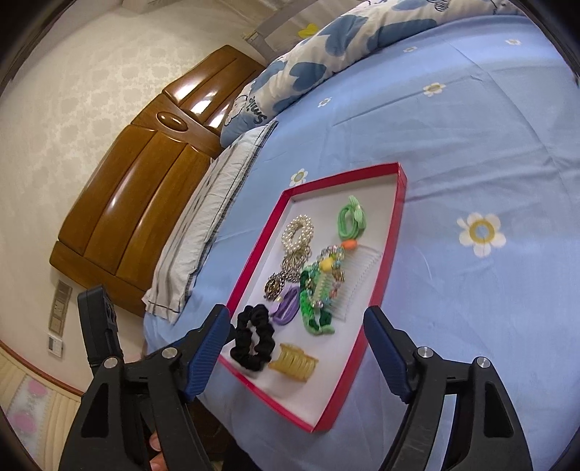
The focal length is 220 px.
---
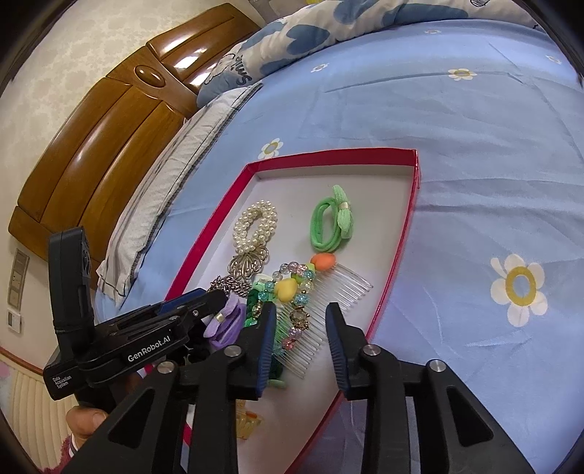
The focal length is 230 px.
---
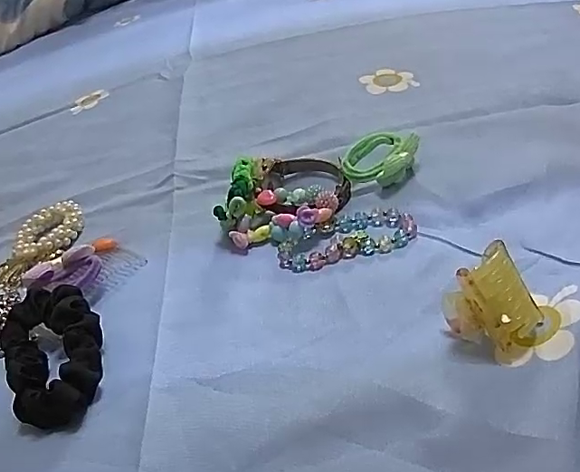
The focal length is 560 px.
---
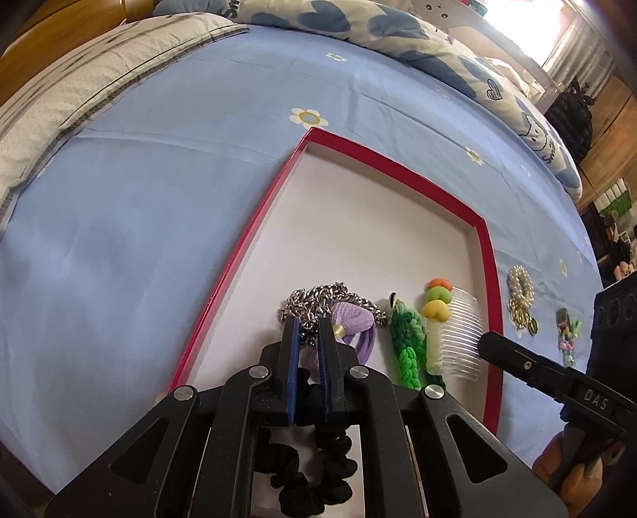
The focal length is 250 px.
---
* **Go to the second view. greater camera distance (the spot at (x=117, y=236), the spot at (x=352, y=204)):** the spot at (x=117, y=236)
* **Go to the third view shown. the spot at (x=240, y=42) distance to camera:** 622 mm
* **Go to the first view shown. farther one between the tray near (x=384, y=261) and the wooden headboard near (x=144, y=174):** the wooden headboard
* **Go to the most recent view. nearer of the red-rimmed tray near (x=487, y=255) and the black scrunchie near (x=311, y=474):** the black scrunchie
